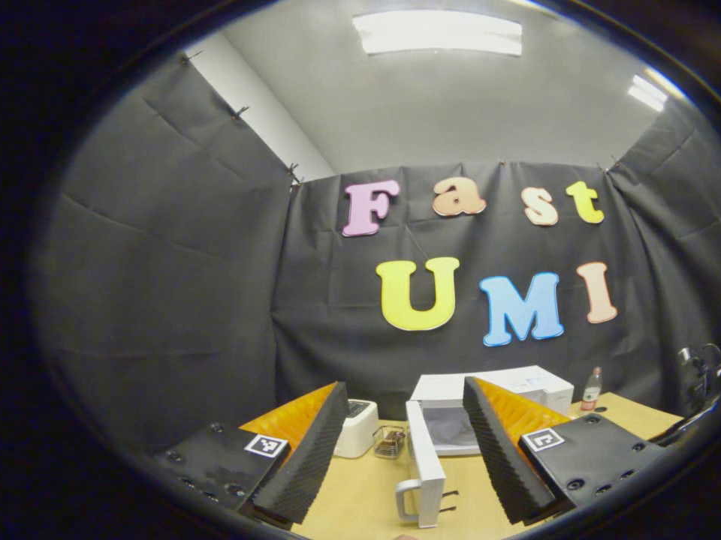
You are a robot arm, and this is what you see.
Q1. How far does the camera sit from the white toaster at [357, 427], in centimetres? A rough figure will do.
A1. 56cm

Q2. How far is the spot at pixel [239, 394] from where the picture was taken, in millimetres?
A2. 756mm

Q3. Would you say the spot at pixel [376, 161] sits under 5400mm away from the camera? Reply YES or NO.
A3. YES

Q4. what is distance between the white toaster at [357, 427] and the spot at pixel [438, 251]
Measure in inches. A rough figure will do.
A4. 33in

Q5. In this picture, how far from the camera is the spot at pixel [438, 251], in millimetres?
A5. 1009mm

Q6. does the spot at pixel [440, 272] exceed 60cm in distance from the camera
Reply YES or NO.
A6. YES

